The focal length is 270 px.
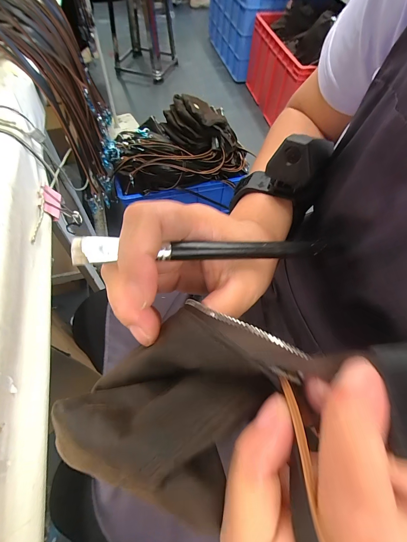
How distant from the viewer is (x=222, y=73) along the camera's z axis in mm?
2406

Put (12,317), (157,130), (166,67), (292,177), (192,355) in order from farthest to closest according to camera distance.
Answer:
(166,67), (157,130), (12,317), (292,177), (192,355)

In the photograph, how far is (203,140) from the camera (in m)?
1.012

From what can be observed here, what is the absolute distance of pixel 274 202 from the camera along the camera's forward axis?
21.0 cm

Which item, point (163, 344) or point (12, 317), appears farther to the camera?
point (12, 317)

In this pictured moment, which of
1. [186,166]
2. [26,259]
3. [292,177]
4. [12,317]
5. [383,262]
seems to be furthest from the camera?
[186,166]

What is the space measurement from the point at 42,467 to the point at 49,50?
68.0cm

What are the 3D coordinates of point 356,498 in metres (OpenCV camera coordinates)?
(0.039, 0.058, 0.068)

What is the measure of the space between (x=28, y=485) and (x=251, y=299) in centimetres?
22.9

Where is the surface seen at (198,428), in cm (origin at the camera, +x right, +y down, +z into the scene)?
(-0.2, 5.6, 9.5)

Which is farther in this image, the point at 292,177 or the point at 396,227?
the point at 292,177

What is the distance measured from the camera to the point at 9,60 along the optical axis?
1.321ft

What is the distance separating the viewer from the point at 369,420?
78 millimetres

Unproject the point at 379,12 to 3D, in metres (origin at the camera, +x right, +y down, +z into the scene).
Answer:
(0.115, -0.169, 0.174)

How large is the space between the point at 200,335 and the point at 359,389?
0.059 meters

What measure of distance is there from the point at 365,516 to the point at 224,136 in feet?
3.646

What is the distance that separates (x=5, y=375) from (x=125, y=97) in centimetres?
280.9

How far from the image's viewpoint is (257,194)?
218mm

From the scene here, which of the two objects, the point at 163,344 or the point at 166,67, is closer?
the point at 163,344

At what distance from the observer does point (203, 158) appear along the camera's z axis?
1.010m

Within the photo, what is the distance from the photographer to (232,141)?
1.025 m

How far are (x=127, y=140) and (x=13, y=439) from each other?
1141mm

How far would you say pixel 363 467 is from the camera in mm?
72
